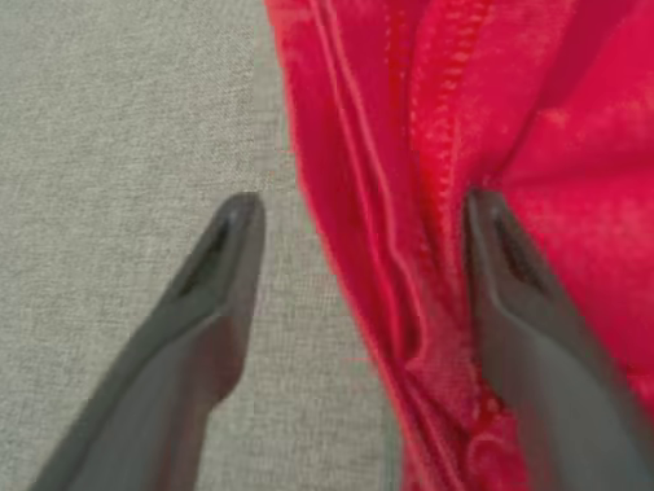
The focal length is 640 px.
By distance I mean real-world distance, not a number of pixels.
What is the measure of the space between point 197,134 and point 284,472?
102 millimetres

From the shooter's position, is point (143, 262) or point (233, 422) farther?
point (143, 262)

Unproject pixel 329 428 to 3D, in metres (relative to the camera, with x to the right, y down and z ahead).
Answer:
(0.001, 0.041, 0.152)

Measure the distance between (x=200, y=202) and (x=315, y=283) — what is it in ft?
0.159

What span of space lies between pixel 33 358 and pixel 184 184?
0.230ft

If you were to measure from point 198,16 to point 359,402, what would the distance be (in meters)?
0.147

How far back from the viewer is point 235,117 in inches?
7.68

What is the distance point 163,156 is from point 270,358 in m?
0.079

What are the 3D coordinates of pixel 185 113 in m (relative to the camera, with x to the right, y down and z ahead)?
(-0.046, -0.043, 0.206)

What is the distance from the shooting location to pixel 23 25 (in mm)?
275

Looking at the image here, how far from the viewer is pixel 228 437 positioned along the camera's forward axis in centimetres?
16.3

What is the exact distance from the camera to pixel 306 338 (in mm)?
161

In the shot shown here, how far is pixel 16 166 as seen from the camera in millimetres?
237

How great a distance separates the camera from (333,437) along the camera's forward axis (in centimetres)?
15.1

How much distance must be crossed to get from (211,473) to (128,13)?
173 millimetres

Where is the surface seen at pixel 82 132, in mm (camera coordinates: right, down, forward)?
(-87, -40, 227)

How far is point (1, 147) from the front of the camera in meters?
0.247

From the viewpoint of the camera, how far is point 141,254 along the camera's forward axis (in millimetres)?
194

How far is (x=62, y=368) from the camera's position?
0.639 feet
